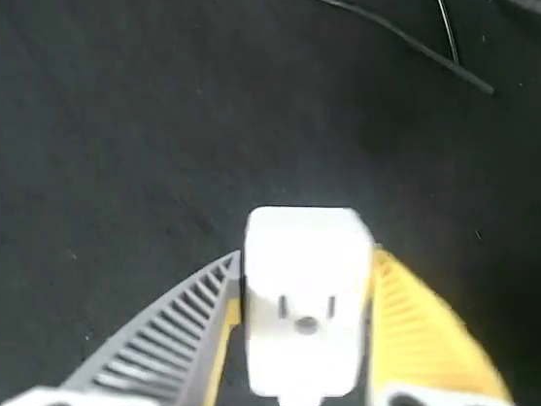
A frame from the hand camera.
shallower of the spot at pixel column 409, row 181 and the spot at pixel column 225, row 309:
spot at pixel column 225, row 309
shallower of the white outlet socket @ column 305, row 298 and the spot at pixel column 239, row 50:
white outlet socket @ column 305, row 298
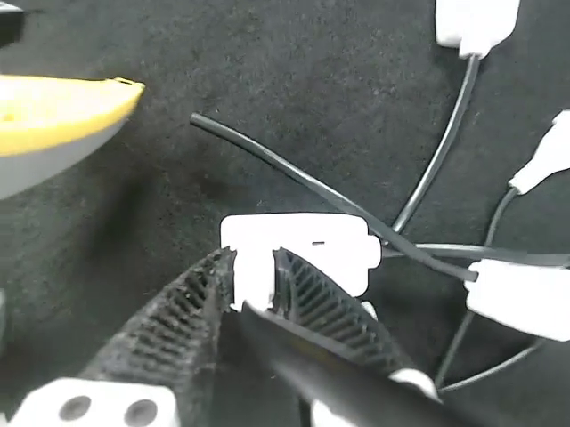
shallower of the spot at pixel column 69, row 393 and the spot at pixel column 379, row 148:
spot at pixel column 69, row 393
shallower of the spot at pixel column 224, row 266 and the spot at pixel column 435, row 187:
spot at pixel column 224, row 266
